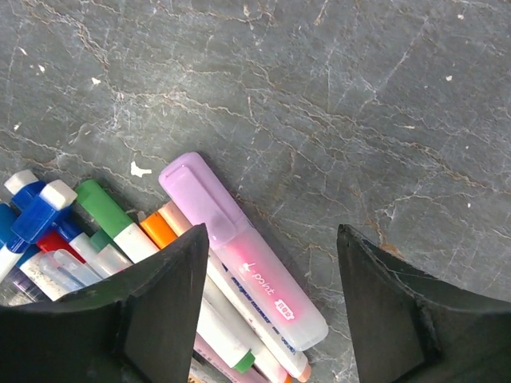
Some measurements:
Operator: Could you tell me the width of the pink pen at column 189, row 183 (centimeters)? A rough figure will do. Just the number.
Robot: 2
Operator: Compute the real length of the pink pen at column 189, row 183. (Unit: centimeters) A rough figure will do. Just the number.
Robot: 12
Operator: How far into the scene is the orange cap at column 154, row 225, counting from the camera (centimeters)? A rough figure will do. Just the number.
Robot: 17
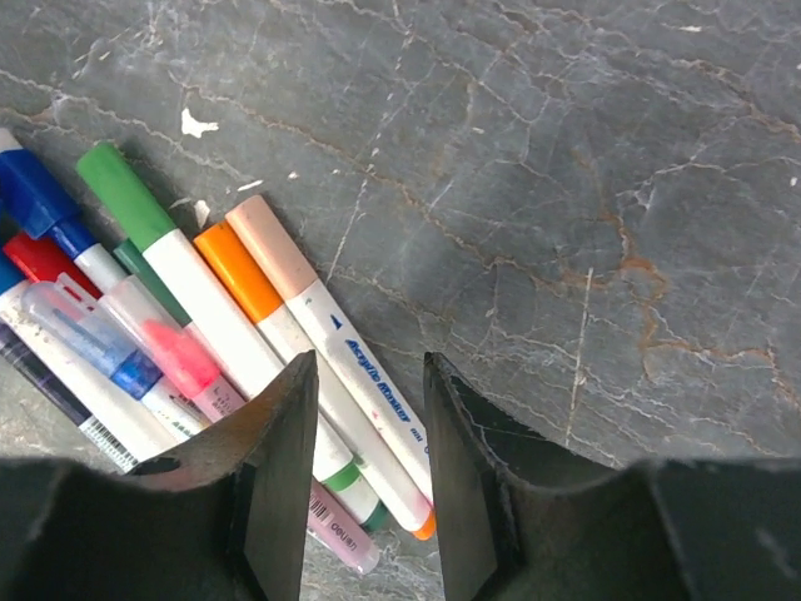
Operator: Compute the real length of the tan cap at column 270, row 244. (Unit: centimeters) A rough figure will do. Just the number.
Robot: 3
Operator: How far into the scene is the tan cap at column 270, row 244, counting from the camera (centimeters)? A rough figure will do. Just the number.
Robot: 15
